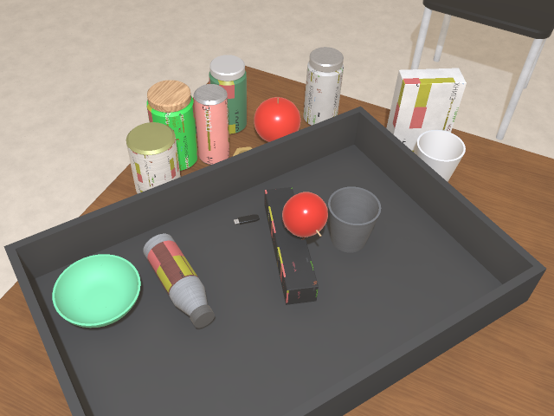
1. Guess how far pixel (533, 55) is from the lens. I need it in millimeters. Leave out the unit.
2018
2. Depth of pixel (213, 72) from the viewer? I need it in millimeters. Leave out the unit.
985
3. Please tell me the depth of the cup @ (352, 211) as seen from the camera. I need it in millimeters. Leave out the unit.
907
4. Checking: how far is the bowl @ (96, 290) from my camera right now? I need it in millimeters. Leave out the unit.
828
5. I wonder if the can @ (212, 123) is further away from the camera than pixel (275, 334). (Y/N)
Y
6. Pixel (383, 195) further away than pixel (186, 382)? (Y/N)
Y
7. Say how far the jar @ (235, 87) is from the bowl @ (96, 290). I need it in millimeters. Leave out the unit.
403
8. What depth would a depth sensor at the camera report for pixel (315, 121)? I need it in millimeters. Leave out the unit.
1078
